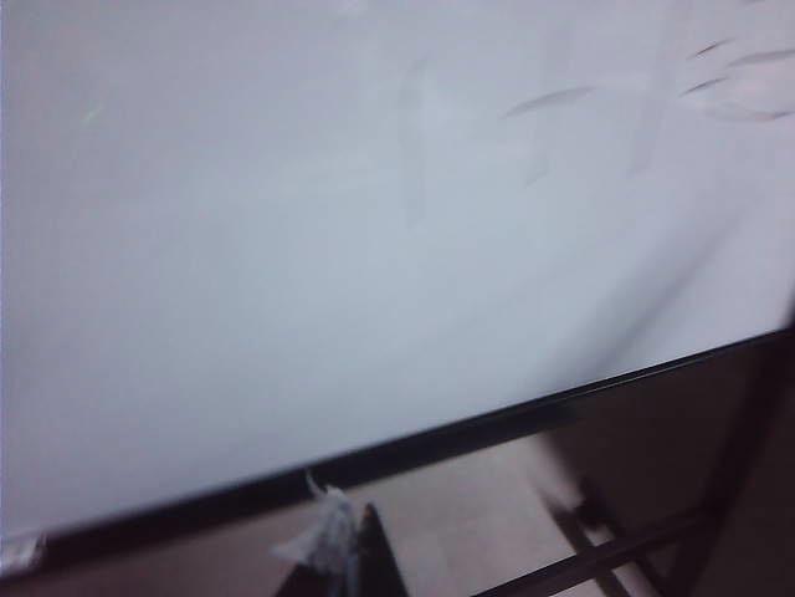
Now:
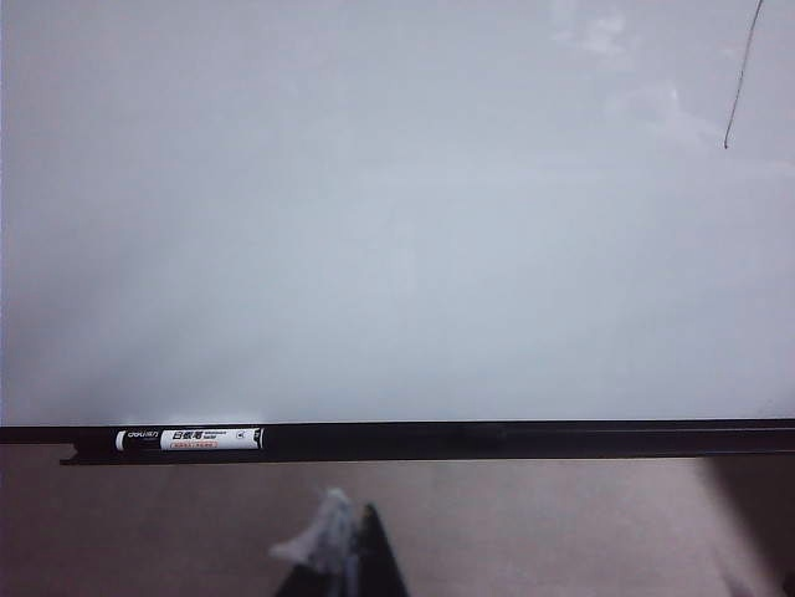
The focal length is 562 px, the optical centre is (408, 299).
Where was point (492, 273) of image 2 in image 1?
[243, 357]
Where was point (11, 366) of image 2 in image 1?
out of view
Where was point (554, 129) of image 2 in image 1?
[268, 229]
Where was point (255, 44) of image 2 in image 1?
out of view
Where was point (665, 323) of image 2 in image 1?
[408, 363]
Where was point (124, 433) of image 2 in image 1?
out of view
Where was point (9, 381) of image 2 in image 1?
out of view
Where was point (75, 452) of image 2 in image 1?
out of view
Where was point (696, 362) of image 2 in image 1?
[440, 386]
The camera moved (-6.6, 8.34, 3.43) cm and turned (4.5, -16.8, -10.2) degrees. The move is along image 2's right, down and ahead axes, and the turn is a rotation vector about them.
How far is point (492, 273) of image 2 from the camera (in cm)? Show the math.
Same point in image 1: (243, 357)
Lens distortion: small
Corrected for the turn = (243, 357) rotated by (-4.5, 16.8, 10.2) degrees = (400, 384)
Disparity in y = 384 − 273 = 111 px
Pixels from centre = 384 − 299 = 85 px
Depth = (focal length × move down − pixels from centre × move ahead) / disparity = (562 × 8.34 − 85 × 3.43) / 111 = (4687.08 − 291.55) / 111 = 4395.53 / 111 = 39.6 cm
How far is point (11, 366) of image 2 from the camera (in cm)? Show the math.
Same point in image 1: out of view, so can't triangulate
Depth by eye ≈ 42.9 cm
